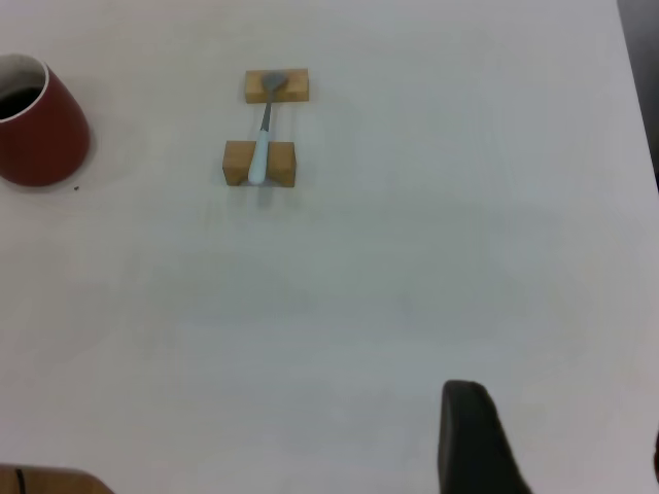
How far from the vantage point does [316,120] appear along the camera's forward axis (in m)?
0.612

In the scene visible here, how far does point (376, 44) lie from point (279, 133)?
0.500ft

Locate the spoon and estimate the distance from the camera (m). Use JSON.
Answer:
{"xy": [263, 144], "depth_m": 0.548}

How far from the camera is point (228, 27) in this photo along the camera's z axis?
0.680 m

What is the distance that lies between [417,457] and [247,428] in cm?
12.6

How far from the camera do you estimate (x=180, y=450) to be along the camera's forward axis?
460mm

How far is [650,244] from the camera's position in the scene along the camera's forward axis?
1.750 ft

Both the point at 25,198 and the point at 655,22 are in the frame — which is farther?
the point at 655,22

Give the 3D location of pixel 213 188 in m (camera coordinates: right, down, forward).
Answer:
(-0.101, -0.058, 0.575)

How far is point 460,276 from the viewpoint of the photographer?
52.3cm

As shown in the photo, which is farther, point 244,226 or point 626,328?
point 244,226

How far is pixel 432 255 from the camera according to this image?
0.534m

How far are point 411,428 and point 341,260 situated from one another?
15.0 centimetres

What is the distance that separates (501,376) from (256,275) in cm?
21.2

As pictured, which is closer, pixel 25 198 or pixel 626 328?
pixel 626 328

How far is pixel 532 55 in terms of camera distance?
2.121 ft

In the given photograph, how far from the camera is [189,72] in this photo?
0.649m

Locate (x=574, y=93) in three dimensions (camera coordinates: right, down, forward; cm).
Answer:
(24.5, -15.6, 61.9)

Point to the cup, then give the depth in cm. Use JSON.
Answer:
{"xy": [44, 139], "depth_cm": 54.2}
